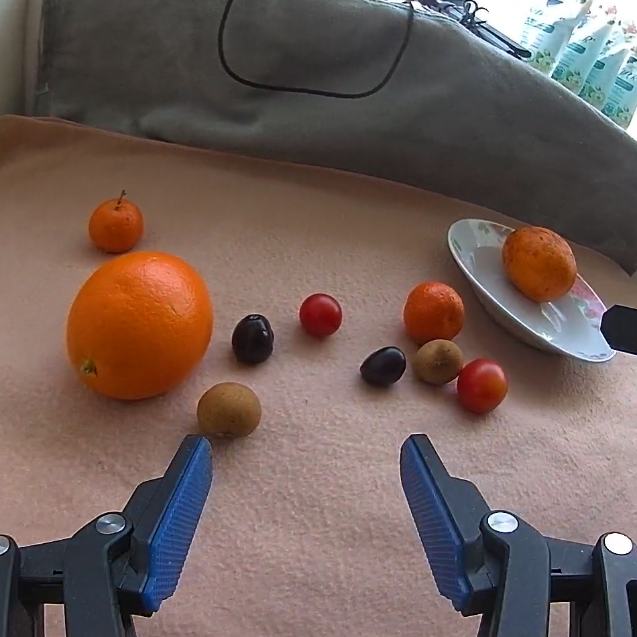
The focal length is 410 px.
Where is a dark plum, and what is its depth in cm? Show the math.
Location: (253, 339)
Opposite edges: (252, 314), (252, 365)
Size in the image = 365 - 314 = 51 px
Actual size ~ 2.6 cm
Depth = focal length * actual size / size in the image = 410 * 2.6 / 51 = 20.9 cm
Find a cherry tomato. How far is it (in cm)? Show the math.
Location: (320, 314)
Opposite edges: (320, 293), (320, 339)
Size in the image = 339 - 293 = 46 px
Actual size ~ 2.6 cm
Depth = focal length * actual size / size in the image = 410 * 2.6 / 46 = 23.2 cm
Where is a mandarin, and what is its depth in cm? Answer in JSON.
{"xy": [433, 312], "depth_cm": 24.0}
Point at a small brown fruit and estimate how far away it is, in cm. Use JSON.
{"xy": [228, 410], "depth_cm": 16.7}
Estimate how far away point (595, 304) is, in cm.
32.5
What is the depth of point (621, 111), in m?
0.467
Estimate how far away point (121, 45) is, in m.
0.276
